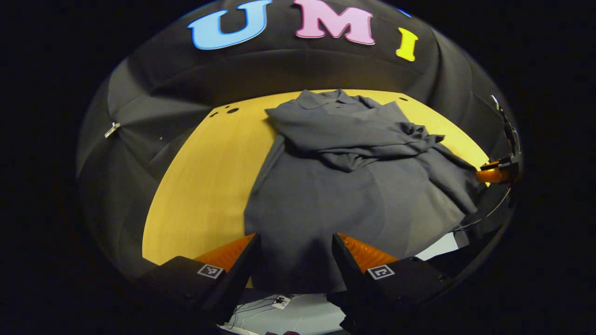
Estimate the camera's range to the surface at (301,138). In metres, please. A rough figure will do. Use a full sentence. Looking through the camera, the surface at (301,138) is about 0.27 metres away.
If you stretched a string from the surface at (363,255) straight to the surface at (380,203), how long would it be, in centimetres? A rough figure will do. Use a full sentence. A string stretched from the surface at (363,255) to the surface at (380,203) would measure 13 centimetres.
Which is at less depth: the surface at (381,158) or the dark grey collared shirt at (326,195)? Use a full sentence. Of the surface at (381,158) and the dark grey collared shirt at (326,195), nearest the camera position is the dark grey collared shirt at (326,195).
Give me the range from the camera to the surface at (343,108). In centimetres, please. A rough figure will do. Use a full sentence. The surface at (343,108) is at a depth of 45 centimetres.
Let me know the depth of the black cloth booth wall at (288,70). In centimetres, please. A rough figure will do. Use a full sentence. The black cloth booth wall at (288,70) has a depth from the camera of 51 centimetres.
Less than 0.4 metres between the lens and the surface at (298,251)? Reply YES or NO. YES
